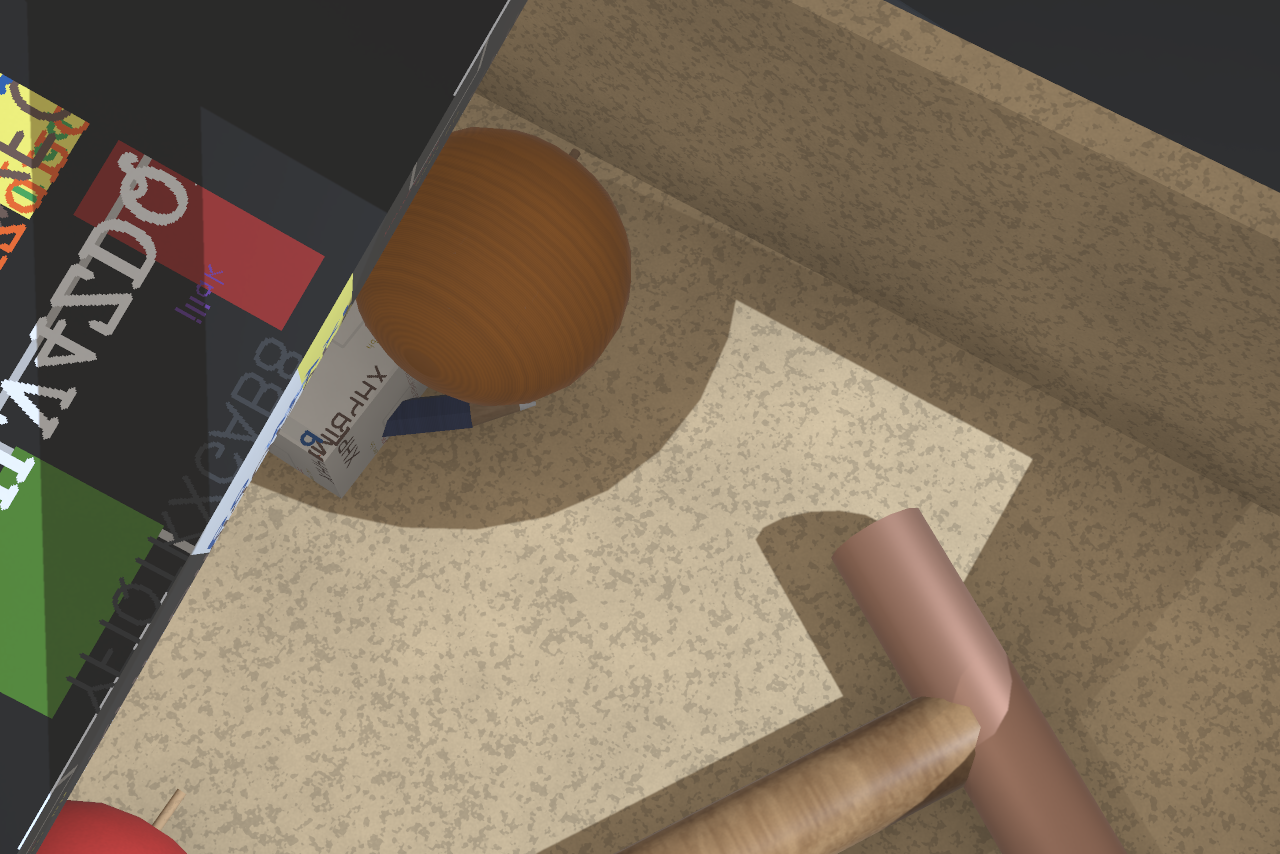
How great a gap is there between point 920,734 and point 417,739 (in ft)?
0.426

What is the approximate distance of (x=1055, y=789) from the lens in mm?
421

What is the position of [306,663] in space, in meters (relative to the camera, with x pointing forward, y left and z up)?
(0.462, 0.088, -0.063)

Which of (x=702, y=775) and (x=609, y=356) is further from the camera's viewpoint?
(x=609, y=356)

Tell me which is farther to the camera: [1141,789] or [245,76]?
[1141,789]

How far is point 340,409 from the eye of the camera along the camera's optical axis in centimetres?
45.8

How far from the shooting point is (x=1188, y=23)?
5.241 ft

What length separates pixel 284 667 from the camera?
462 millimetres

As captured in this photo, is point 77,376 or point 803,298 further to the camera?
point 803,298

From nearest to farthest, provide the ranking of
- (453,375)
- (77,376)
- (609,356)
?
(77,376) < (453,375) < (609,356)

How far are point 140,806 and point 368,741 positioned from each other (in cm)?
6.0

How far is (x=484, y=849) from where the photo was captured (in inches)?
17.45

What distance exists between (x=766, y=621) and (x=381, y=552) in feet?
0.348

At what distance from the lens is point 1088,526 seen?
47.5 cm

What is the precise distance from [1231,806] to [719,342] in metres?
0.184

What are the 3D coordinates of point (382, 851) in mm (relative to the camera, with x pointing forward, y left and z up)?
(443, 66, -108)

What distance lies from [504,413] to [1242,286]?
0.197 meters

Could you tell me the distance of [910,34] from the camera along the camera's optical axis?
39.6 cm

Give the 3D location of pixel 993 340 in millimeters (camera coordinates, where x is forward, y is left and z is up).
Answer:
(481, -98, 24)

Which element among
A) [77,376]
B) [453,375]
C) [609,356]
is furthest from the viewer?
[609,356]

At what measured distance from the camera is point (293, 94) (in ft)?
1.113

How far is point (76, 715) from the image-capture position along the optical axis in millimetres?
326

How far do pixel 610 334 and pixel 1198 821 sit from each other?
0.195m
